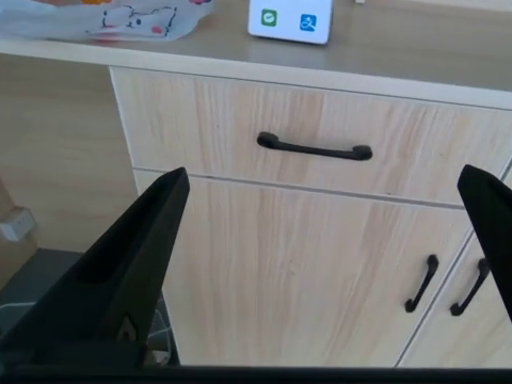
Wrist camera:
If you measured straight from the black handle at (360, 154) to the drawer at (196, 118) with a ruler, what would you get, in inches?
Approx. 7.3 inches.

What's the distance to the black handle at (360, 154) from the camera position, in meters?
Approx. 0.393 meters.

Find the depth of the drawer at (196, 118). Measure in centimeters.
Approx. 38.9 centimeters.

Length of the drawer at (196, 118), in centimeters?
Approx. 44.3 centimeters.

